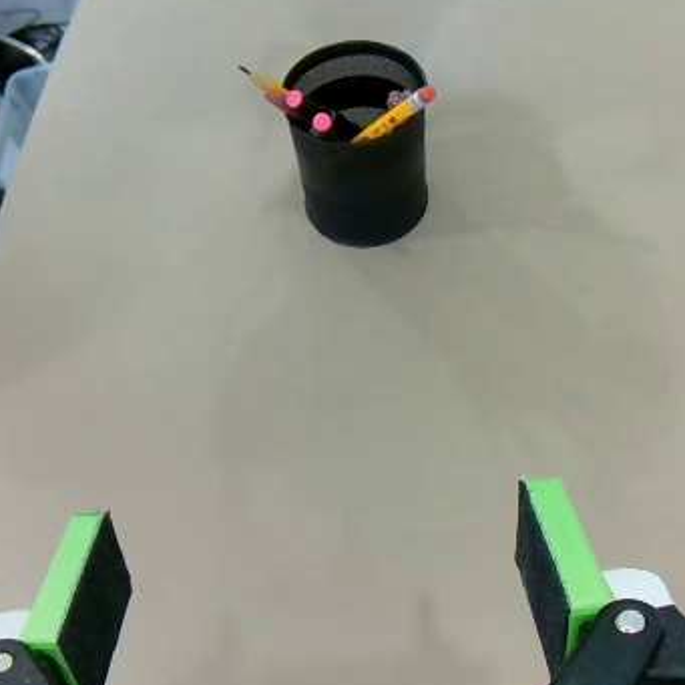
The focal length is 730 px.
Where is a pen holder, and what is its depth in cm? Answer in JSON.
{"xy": [366, 187], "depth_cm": 41.6}
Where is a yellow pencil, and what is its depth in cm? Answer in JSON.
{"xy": [414, 105], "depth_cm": 36.6}
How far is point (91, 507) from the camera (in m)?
0.41
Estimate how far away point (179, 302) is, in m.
0.46
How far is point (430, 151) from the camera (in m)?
0.49
